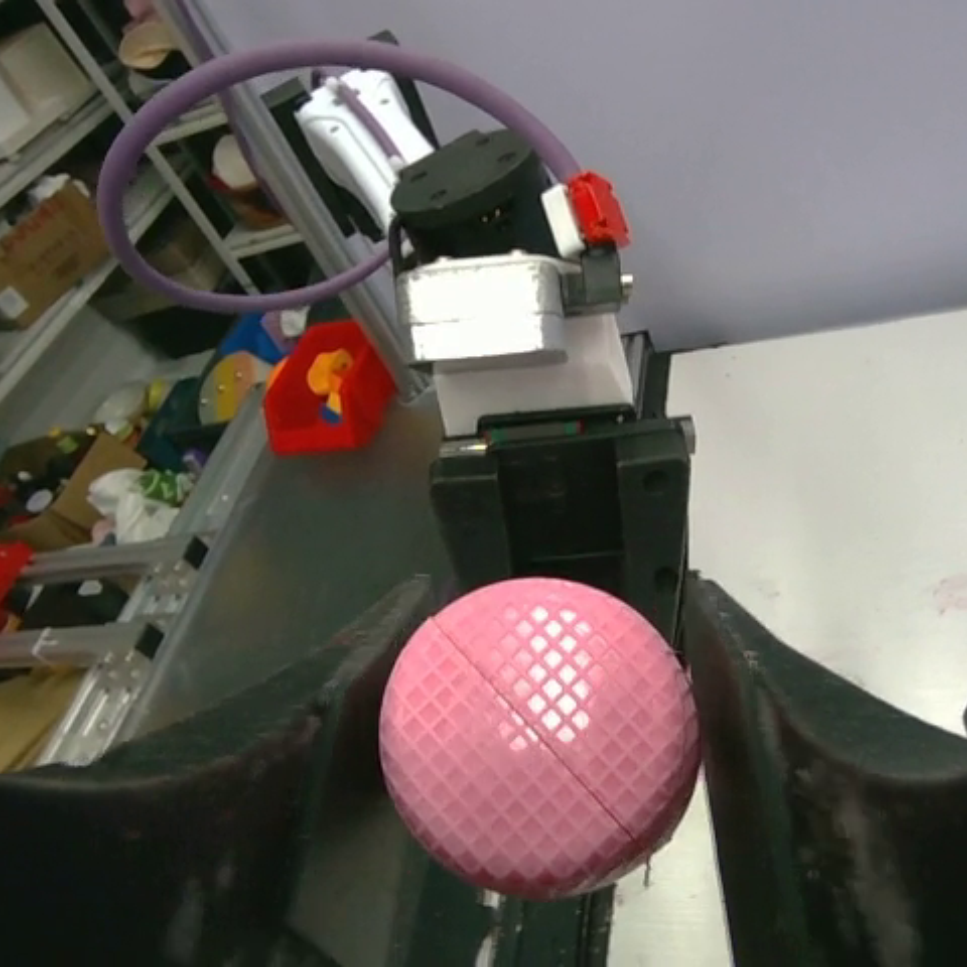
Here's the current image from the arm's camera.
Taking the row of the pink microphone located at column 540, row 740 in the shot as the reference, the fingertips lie above it.
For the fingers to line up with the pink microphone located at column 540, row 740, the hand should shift 1 millimetre to the left.
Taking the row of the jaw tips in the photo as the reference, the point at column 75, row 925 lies below it.
